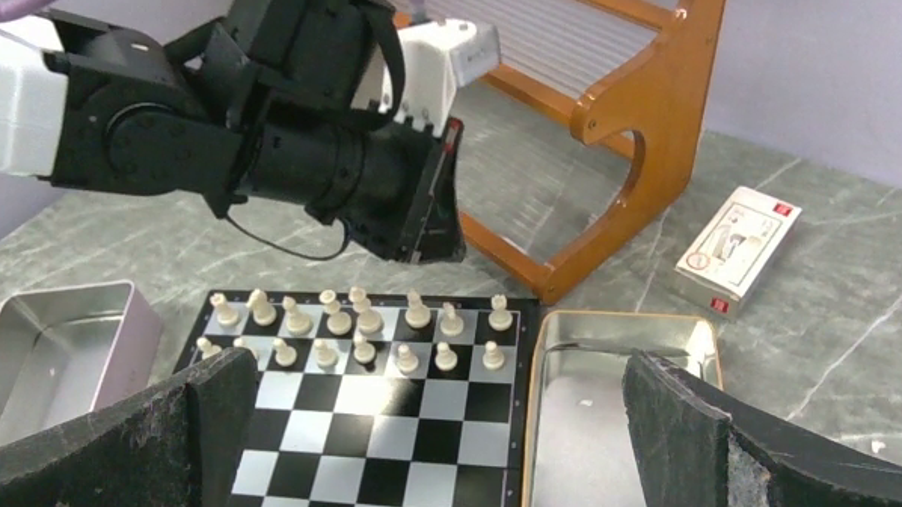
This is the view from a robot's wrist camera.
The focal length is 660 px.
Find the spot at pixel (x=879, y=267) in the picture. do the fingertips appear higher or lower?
lower
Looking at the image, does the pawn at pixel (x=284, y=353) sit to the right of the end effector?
no
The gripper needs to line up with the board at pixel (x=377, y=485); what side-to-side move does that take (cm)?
5.1 cm left
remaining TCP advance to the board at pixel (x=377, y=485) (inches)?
about 3.8 in
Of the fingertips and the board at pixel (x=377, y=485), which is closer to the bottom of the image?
the board at pixel (x=377, y=485)
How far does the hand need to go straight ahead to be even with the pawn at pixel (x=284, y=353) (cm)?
about 20.0 cm
